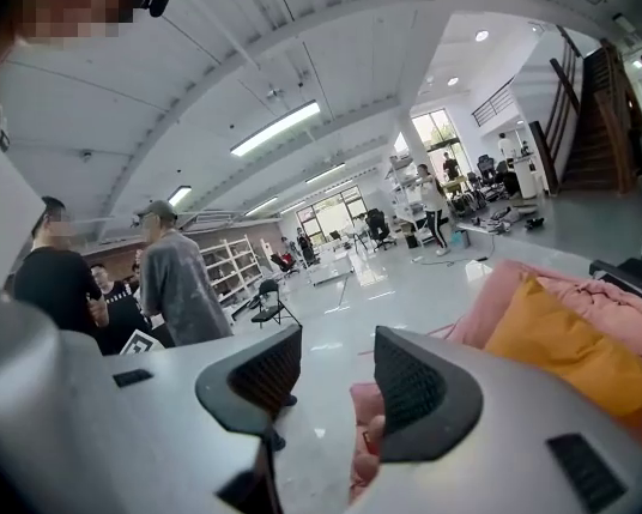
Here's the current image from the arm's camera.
Operator: Is the camera more than 2 m away from the point at column 338, row 155?
Robot: yes
Operator: The point at column 458, row 234 is how far from the camera?
Robot: ~2.43 m
Operator: Depth estimate for the point at column 210, row 194, please.
Robot: ~3.65 m
Operator: What distance separates the point at column 290, row 221 from the camera?
Robot: ~4.68 m
Operator: How far away from the viewer does the point at column 332, row 230 sit?
Robot: ~4.65 m
